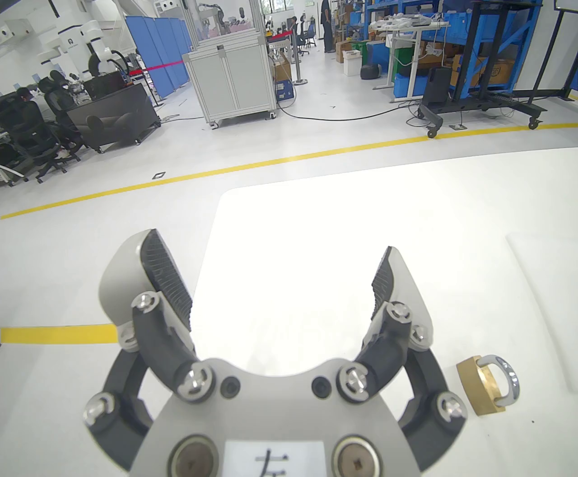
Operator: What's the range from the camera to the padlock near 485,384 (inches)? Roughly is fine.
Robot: About 6 in
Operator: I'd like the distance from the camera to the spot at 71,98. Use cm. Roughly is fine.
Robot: About 258 cm
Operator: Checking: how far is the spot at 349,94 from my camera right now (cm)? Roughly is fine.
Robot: About 295 cm
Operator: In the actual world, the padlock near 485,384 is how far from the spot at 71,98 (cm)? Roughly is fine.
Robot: About 428 cm
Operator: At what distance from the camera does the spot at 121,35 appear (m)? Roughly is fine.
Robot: About 3.57 m
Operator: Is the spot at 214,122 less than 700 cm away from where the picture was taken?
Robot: Yes
